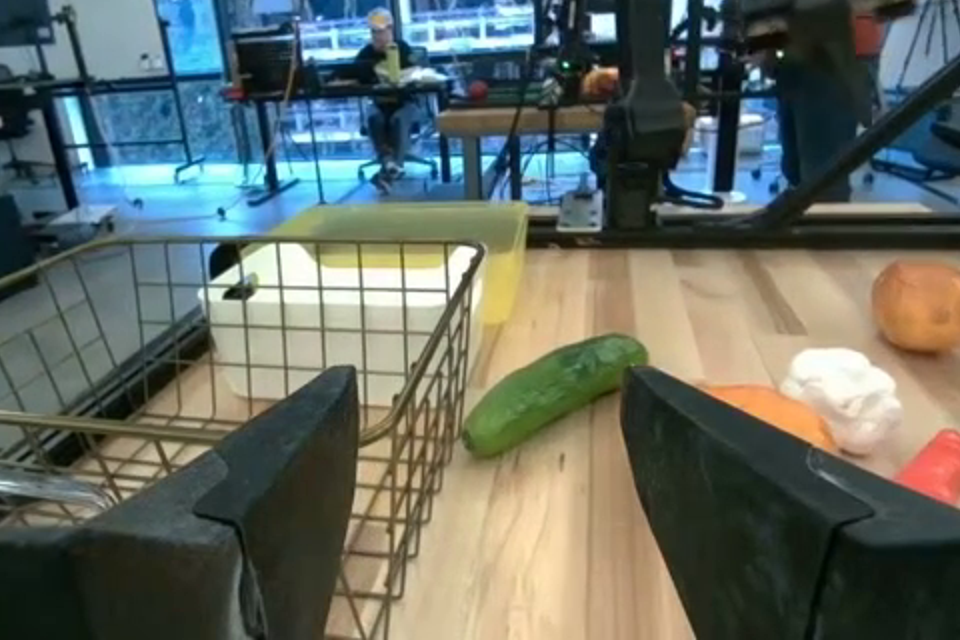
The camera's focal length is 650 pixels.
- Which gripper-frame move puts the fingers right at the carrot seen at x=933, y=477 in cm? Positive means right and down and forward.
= +23.6, +14.0, +16.8
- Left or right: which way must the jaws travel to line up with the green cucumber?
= right
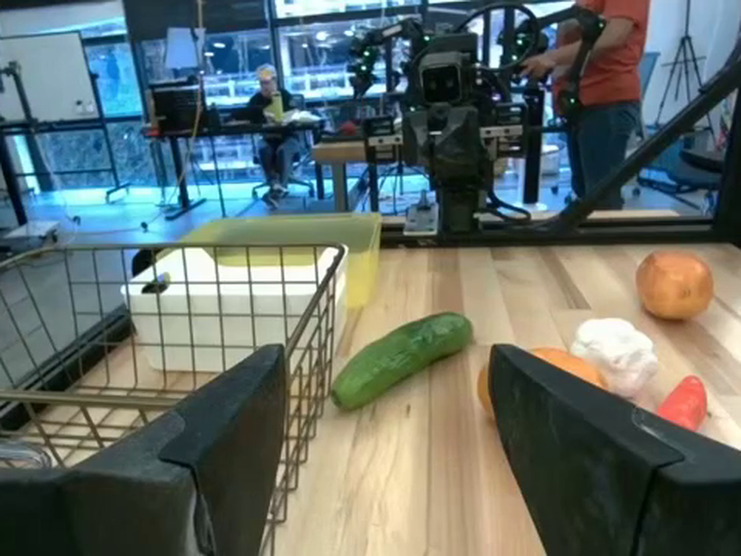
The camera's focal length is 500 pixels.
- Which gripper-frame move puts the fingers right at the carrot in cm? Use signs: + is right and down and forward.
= +21.6, +13.7, +18.6
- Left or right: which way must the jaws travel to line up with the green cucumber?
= right
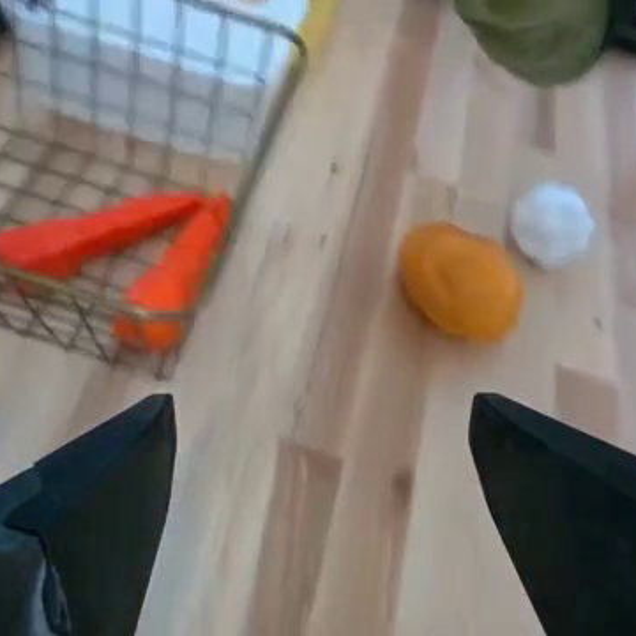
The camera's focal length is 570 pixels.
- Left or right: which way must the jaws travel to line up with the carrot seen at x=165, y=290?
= left
